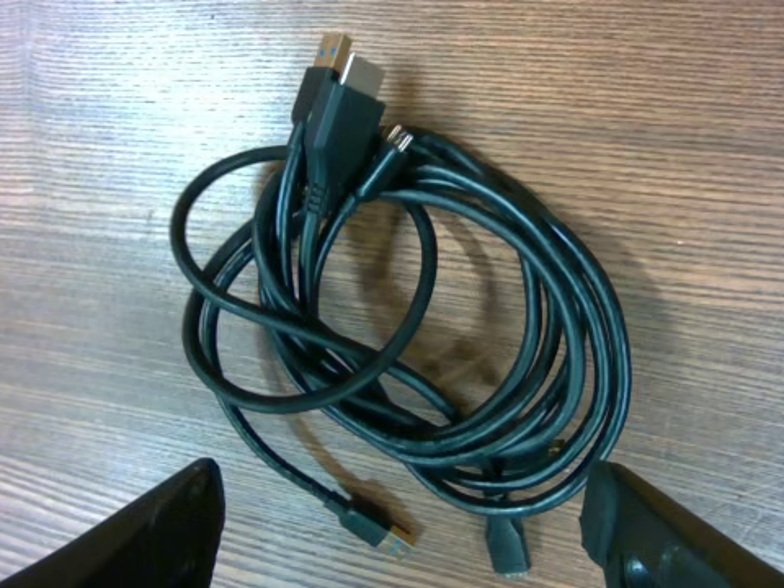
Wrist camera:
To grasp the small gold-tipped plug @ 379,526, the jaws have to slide left.
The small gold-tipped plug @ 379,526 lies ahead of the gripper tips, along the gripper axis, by 0.086 m.
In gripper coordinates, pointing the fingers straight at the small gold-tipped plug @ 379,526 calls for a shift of 0.013 m left and 0.106 m down.
